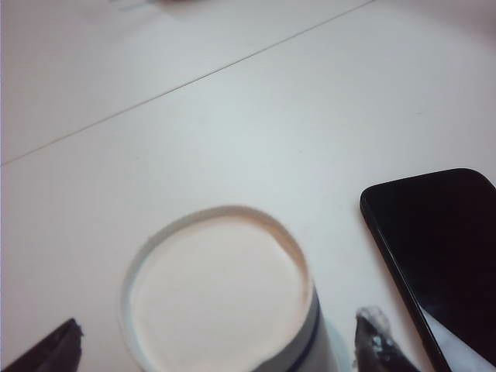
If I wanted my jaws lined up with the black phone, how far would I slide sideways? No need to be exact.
110 mm right

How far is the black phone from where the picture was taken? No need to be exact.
about 192 mm

